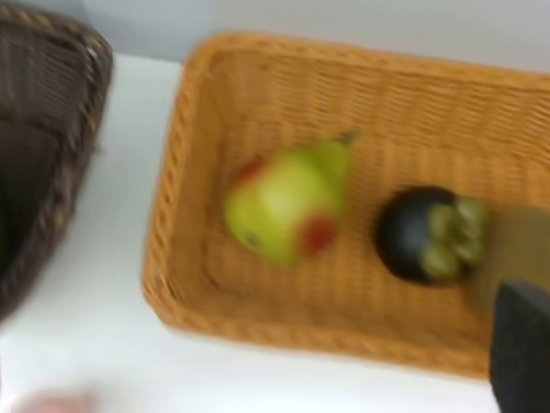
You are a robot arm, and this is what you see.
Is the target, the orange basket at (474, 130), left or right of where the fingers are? right
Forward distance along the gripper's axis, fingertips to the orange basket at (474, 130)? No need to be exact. 13 inches
